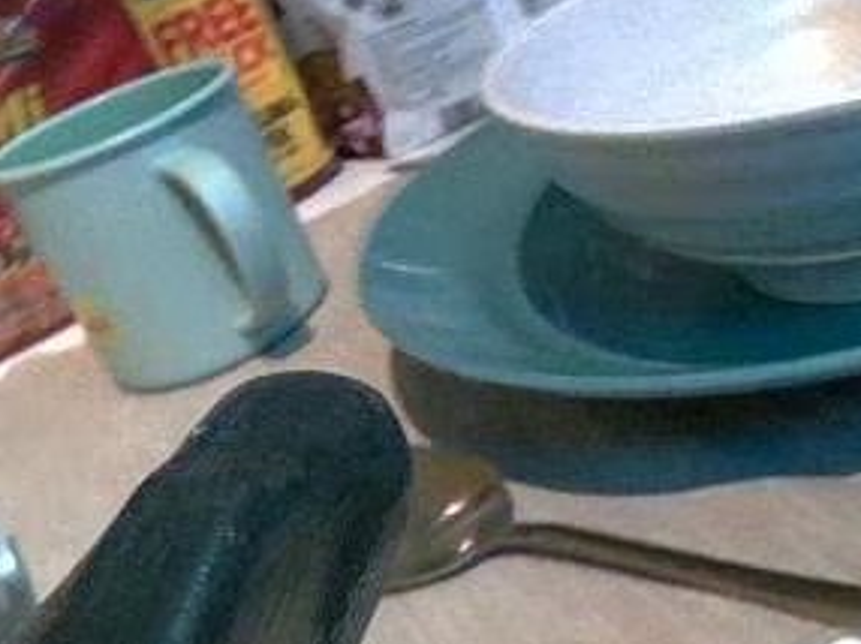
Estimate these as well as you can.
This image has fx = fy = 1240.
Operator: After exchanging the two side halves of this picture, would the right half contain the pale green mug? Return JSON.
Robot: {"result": "yes"}
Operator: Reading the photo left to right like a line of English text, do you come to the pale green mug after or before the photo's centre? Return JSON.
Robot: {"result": "before"}
